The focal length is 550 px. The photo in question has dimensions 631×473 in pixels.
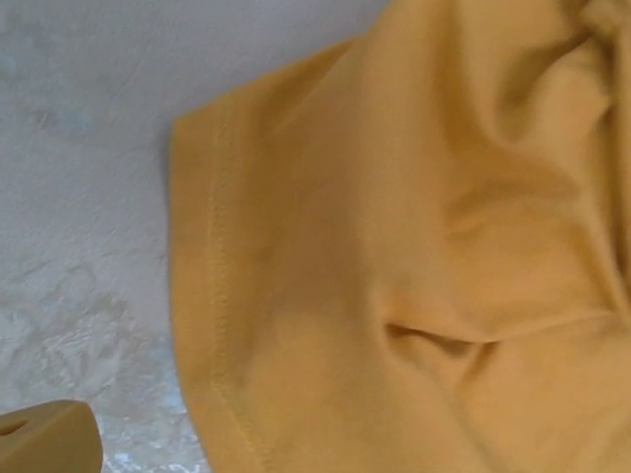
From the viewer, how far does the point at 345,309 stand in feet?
0.59

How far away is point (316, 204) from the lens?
0.613 feet

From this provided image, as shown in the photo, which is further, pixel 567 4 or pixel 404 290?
pixel 567 4

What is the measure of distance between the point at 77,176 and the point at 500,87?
0.16 metres

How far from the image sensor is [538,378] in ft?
0.76

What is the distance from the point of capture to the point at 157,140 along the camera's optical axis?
0.20 meters

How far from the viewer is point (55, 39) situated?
192 mm

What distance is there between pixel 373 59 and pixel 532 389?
0.15 m

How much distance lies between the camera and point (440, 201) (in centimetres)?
20.5

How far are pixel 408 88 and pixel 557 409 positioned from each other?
154mm

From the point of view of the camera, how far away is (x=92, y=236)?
19.2cm

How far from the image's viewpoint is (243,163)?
196 mm

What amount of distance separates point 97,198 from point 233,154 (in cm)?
4.9

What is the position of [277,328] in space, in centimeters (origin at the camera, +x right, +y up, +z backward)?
(-1.3, -3.2, -19.2)

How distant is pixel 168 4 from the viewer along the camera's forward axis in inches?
7.93

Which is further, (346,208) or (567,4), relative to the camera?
(567,4)

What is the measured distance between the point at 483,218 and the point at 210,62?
0.12 metres

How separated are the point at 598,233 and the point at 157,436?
0.18 meters

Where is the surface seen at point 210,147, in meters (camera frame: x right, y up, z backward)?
(-0.037, 0.032, -0.197)

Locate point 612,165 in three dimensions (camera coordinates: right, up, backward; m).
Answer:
(0.117, 0.028, -0.204)
